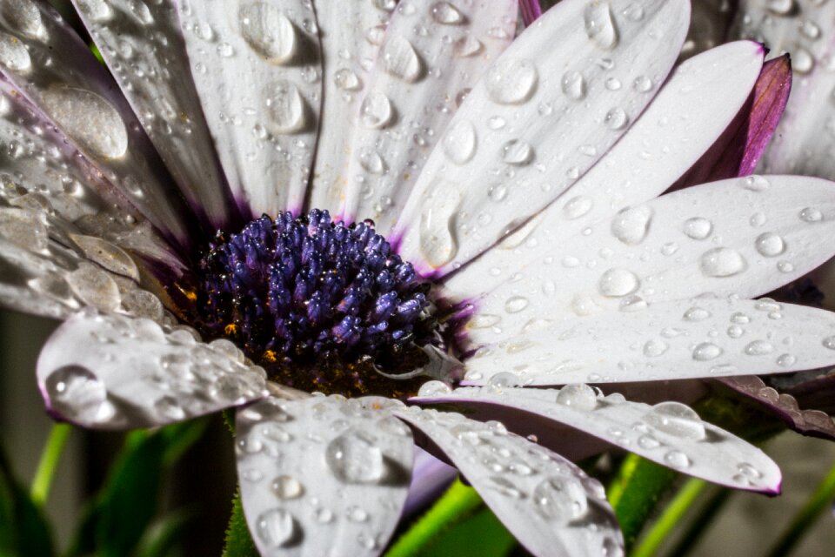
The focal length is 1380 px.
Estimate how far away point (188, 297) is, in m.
0.083
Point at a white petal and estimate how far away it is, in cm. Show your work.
Pixel: (630, 431)
Edge pixels: (413, 399), (778, 470)
Apparent size = sqrt((778 - 413)^2 + (470 - 399)^2) = 372 px
Physical size: about 1.7 cm
Depth = focal length * physical size / apparent size = 1380 * 1.7 / 372 = 6.3 cm
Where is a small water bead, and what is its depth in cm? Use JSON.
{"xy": [88, 120], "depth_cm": 7.5}
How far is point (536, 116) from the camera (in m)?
0.082
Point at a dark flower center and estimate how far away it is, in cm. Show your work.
Pixel: (317, 302)
Edge pixels: (200, 264), (431, 340)
Apparent size = sqrt((431 - 200)^2 + (340 - 264)^2) = 243 px
Physical size: about 1.5 cm
Depth = focal length * physical size / apparent size = 1380 * 1.5 / 243 = 8.5 cm
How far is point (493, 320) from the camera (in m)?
0.084
